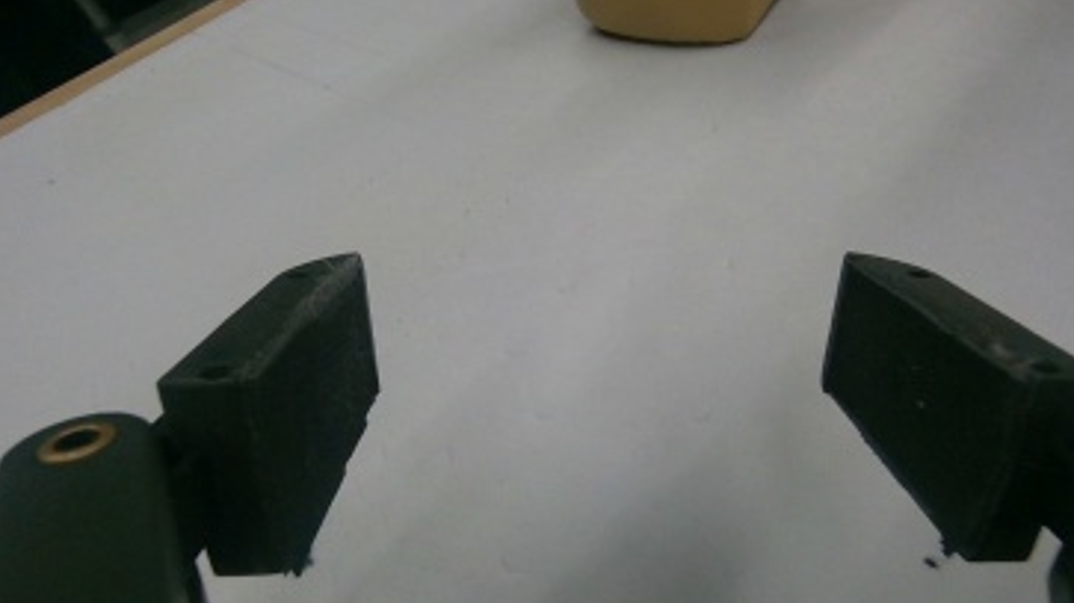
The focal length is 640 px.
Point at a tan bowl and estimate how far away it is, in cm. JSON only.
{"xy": [684, 13], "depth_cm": 23.0}
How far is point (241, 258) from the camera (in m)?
0.216
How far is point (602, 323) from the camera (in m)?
0.165
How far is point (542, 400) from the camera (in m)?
0.154
